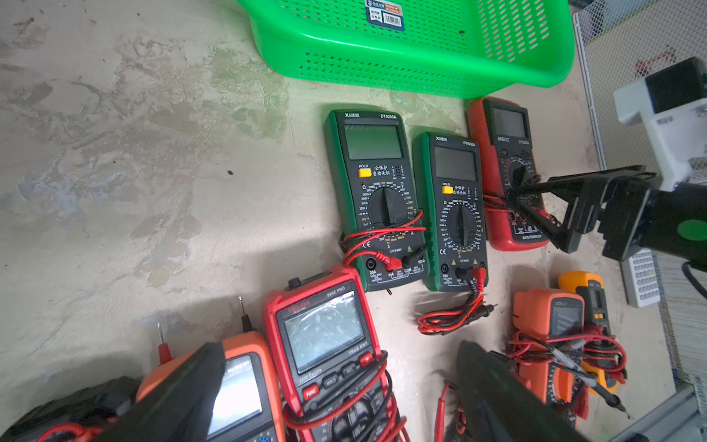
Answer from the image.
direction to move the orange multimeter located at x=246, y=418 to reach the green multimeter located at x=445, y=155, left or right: right
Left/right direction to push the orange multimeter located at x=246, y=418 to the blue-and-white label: right.
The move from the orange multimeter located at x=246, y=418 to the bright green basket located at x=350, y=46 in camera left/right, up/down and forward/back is 0.070m to the right, 0.249m up and 0.025m forward.
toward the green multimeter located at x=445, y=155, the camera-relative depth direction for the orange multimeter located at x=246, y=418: farther
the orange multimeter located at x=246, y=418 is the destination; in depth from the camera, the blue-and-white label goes closer
